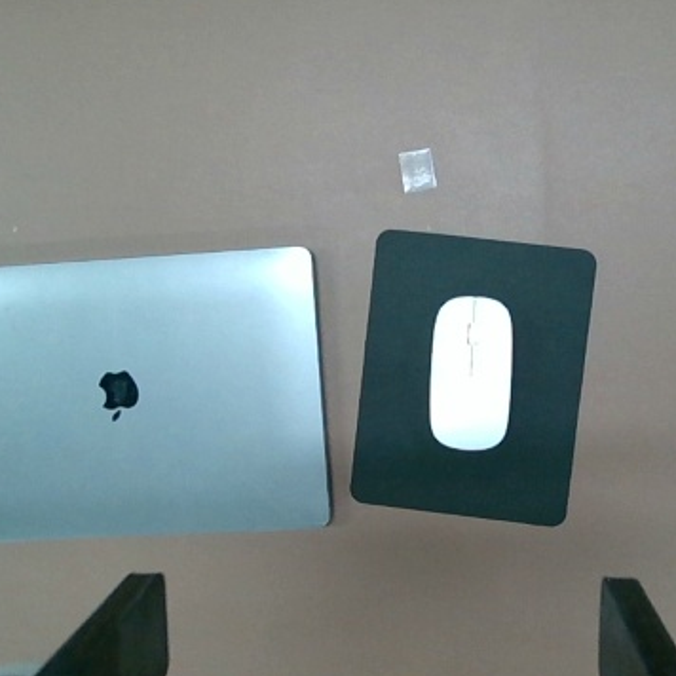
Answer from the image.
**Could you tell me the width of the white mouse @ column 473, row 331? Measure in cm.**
Probably around 5.8 centimetres.

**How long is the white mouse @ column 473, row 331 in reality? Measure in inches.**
Somewhere around 4.4 inches.

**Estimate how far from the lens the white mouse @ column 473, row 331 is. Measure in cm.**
Depth: 53.4 centimetres.

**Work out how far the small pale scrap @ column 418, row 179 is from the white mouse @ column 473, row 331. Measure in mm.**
Roughly 120 millimetres.

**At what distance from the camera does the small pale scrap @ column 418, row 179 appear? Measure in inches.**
Looks like 21.5 inches.

